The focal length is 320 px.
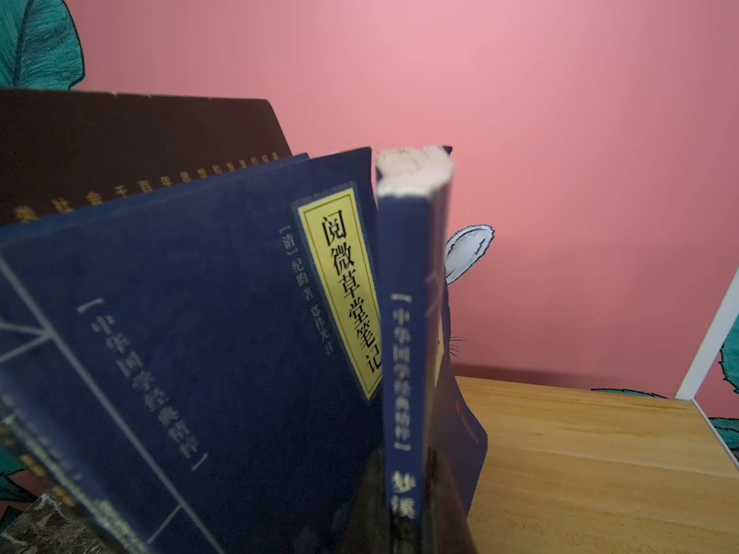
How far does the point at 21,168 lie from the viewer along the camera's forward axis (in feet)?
0.296

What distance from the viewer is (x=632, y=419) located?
0.208 metres

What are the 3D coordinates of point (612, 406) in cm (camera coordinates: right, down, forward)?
(17.8, 8.8, 21.9)

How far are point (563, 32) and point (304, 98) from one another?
261 millimetres

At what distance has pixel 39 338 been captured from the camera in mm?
73

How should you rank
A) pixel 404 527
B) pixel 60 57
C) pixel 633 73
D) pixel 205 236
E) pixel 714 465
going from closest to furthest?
pixel 404 527 → pixel 205 236 → pixel 714 465 → pixel 633 73 → pixel 60 57

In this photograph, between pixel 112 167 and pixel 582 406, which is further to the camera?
pixel 582 406

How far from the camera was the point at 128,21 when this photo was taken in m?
0.392

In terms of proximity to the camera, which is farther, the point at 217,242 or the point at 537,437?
the point at 537,437

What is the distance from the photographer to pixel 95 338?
0.077 m

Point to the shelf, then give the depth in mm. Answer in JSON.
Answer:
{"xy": [593, 459], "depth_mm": 189}

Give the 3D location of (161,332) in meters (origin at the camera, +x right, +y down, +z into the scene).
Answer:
(-0.050, 0.013, 0.084)

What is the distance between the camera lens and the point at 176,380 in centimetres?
8.6

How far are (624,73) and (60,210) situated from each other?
39.6 cm

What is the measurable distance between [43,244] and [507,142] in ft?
1.154

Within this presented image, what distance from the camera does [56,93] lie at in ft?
0.327

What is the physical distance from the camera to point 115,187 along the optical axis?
10.9cm

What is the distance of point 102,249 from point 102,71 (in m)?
0.483

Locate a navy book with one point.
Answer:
(403,334)
